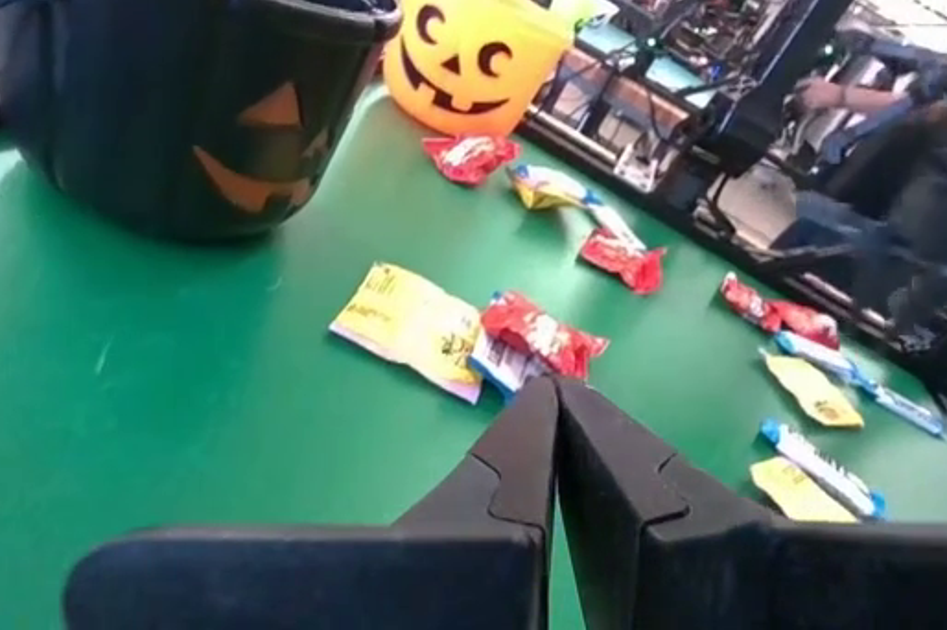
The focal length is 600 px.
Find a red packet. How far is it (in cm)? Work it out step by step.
Location: (467, 157)
Edge pixels: (433, 161), (511, 161)
Size in pixels = 511 - 433 = 78 px
Actual size: about 7.1 cm
Distance from the camera = focal length * actual size / size in pixels = 600 * 7.1 / 78 = 54.6 cm
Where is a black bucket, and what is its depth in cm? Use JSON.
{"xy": [183, 70], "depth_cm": 22.6}
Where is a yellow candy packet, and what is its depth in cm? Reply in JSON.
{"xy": [404, 319], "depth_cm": 32.2}
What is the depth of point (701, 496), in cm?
6.3
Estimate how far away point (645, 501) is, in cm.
6.3
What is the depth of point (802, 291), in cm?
70.6
